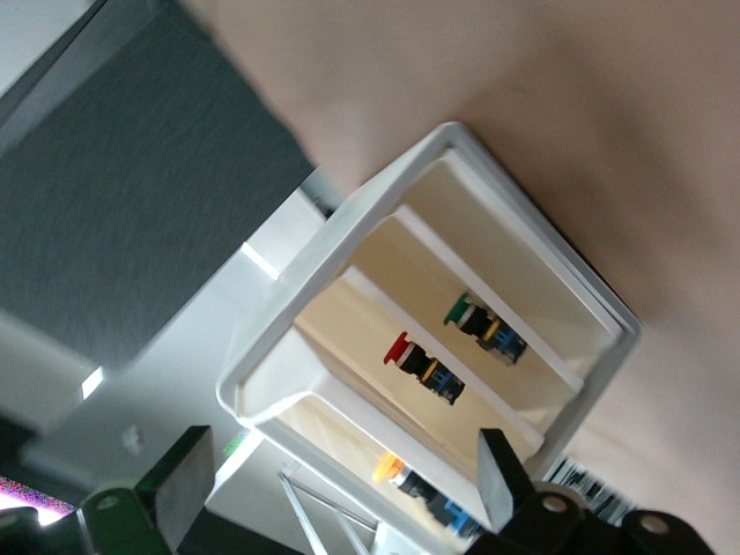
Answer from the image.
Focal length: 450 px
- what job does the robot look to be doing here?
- It seems to be picking or sorting push-button parts in a divided white tray.
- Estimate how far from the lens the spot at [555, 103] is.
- 28.5 cm.
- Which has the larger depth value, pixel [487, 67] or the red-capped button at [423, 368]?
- The red-capped button at [423, 368].
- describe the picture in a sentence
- A tilted wrist-cam view of a white compartment tray holding small parts with coloured caps, with dark gripper jaws along the bottom edge.
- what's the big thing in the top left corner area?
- a dark grey flat panel
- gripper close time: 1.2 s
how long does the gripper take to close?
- 1.2 s
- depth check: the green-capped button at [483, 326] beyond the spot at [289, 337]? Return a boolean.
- True
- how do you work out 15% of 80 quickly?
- Take 10% (8) plus half of that (4) to get 12.
